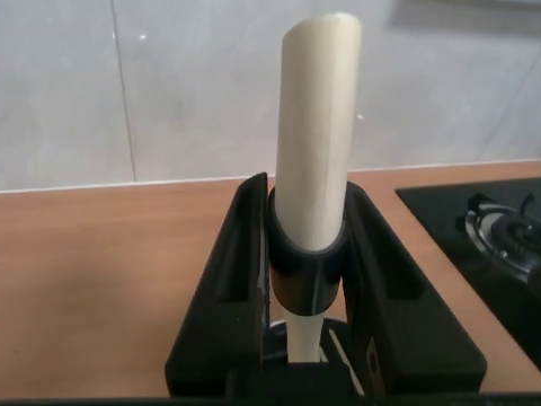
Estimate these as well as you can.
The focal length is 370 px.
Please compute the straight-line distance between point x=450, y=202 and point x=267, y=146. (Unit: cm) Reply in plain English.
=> Taking depth into account, point x=450, y=202 and point x=267, y=146 are 39.4 centimeters apart.
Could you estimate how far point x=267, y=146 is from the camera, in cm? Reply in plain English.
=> From where the picture was taken, point x=267, y=146 is about 67.8 centimeters away.
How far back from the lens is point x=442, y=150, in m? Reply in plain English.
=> Seen from the camera, point x=442, y=150 lies at a depth of 0.835 meters.
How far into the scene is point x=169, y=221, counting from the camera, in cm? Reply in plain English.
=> The z-distance from the camera to point x=169, y=221 is 58.0 centimeters.
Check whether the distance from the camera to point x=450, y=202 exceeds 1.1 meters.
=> No
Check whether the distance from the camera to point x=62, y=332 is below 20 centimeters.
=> No
